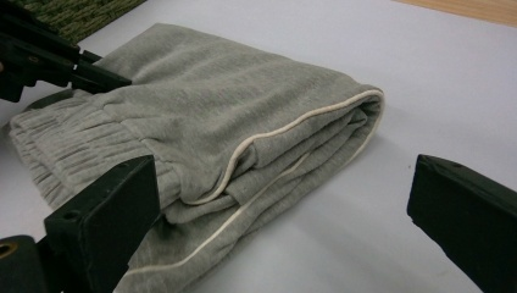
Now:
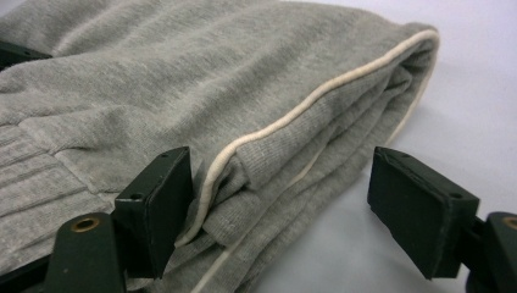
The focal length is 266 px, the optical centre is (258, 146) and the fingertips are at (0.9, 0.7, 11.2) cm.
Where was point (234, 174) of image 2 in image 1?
[249, 157]
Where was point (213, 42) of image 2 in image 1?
[244, 82]
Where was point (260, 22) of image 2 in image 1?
[276, 73]
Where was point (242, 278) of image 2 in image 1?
[247, 228]
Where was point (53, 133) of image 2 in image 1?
[141, 128]
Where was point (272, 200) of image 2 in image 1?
[271, 182]
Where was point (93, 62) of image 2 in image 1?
[168, 89]
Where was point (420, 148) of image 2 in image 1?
[377, 165]
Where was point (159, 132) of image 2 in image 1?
[205, 134]
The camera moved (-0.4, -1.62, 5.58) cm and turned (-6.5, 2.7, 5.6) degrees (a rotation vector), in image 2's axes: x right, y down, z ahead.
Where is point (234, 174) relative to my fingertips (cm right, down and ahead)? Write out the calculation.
Match in image 1: (249, 157)
Lens distortion: small
Corrected for the turn = (249, 157) rotated by (6.5, -2.7, -5.6) degrees = (236, 128)
Parallax in y = 128 - 174 = -46 px
Pixels from centre = 128 - 146 = -18 px
Depth = (focal length * move down - pixels from centre * move ahead) / parallax = (266 * (-1.62) - (-18) * 5.58) / (-46) = (-430.92 - (-100.44)) / (-46) = -330.48 / (-46) = 7.2 cm
Right of the camera = (x - centre x) * depth / focal length = (234 - 258) * 7.2 / 266 = -0.6 cm
Down from the camera = (y - centre y) * depth / focal length = (174 - 146) * 7.2 / 266 = 0.8 cm
From the fingertips = (right, down, depth) - fingertips = (-0.6, 0.8, 7.2) - (0.9, 0.7, 11.2) = (-1.5, 0.1, -4.0) cm
Between the fingers? maybe
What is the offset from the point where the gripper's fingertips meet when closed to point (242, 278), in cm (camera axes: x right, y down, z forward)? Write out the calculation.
Match in image 1: (247, 228)
Lens distortion: small
Corrected for the turn = (247, 228) rotated by (6.5, -2.7, -5.6) degrees = (241, 197)
Parallax in y = 197 - 278 = -81 px
Pixels from centre = 197 - 146 = 51 px
Depth = (focal length * move down - pixels from centre * move ahead) / parallax = (266 * (-1.62) - 51 * 5.58) / (-81) = (-430.92 - 284.58) / (-81) = -715.5 / (-81) = 8.8 cm
Right of the camera = (x - centre x) * depth / focal length = (242 - 258) * 8.8 / 266 = -0.5 cm
Down from the camera = (y - centre y) * depth / focal length = (278 - 146) * 8.8 / 266 = 4.4 cm
From the fingertips = (right, down, depth) - fingertips = (-0.5, 4.4, 8.8) - (0.9, 0.7, 11.2) = (-1.4, 3.7, -2.4) cm
Between the fingers? no
